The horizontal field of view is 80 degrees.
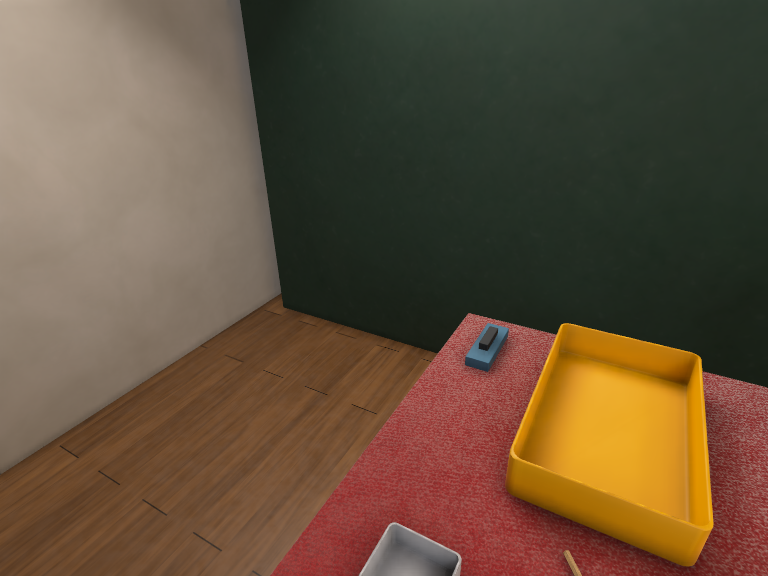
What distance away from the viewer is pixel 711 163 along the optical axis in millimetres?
1459

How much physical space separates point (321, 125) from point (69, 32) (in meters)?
0.968

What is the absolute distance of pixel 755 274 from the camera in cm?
152.6

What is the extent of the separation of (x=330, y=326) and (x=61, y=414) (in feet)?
4.189

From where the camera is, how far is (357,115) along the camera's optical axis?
78.79 inches

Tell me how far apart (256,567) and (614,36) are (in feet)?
6.504

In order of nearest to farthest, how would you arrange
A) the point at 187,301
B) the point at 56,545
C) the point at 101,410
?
the point at 56,545 < the point at 101,410 < the point at 187,301

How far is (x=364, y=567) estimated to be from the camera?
0.604m

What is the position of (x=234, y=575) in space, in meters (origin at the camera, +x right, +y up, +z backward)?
(-0.449, -0.864, -1.382)

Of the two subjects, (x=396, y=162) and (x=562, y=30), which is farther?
(x=396, y=162)

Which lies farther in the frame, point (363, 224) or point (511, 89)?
point (363, 224)

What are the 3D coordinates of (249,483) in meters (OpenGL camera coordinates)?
(-0.489, -0.710, -1.672)

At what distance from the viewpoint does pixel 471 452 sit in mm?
827

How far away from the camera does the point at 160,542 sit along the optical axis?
147.9cm

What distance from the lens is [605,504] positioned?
658 millimetres

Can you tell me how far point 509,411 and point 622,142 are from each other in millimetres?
1122

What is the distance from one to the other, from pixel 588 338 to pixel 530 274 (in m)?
0.917

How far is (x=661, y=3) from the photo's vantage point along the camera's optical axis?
1357 millimetres

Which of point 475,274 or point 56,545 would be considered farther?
point 475,274

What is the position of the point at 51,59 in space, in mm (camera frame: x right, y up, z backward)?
(-1146, 788, -1586)

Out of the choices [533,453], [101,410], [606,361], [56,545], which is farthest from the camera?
[101,410]

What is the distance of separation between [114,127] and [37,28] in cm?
37.8

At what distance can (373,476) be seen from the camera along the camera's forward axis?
2.576 ft
